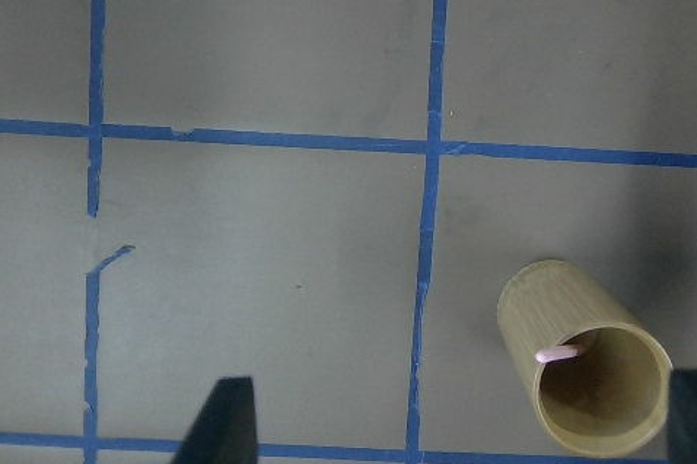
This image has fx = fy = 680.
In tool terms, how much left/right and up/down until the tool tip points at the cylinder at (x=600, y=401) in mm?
right: 114 mm and down: 143 mm
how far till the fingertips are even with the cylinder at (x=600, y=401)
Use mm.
271 mm
